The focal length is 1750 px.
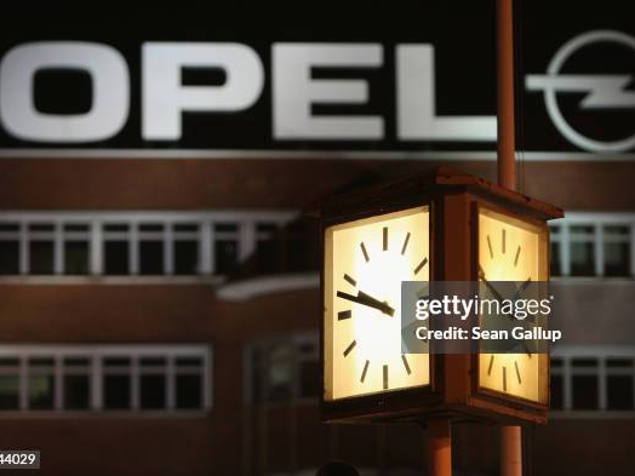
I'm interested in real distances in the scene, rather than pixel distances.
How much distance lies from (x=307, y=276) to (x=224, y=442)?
16.1 ft

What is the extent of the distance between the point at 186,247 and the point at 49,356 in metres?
4.22

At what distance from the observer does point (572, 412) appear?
4013 cm

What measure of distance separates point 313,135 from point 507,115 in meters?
31.4

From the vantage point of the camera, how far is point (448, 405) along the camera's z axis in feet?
26.4

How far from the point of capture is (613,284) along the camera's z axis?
135 feet

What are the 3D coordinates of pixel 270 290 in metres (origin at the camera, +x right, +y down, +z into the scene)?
(-1.08, 1.21, 40.45)

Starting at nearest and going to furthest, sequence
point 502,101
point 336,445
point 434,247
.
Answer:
point 434,247 → point 502,101 → point 336,445

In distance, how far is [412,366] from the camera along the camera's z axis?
27.2ft

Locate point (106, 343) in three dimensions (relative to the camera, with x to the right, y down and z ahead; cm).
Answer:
(-509, 254, 4205)

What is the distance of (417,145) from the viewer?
42.8 meters

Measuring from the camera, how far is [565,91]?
43348mm

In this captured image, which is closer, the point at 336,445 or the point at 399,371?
the point at 399,371

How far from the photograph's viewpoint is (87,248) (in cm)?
4274

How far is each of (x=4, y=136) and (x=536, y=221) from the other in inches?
1395

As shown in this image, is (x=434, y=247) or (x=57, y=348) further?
(x=57, y=348)

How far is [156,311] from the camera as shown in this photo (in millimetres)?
42384

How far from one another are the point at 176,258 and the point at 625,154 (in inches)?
443

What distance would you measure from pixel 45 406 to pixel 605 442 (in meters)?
13.4

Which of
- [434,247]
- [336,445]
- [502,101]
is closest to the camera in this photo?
[434,247]

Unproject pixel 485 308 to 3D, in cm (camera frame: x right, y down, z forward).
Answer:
(81, 34, 844)

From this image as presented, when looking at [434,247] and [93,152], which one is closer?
[434,247]

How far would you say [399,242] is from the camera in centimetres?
855
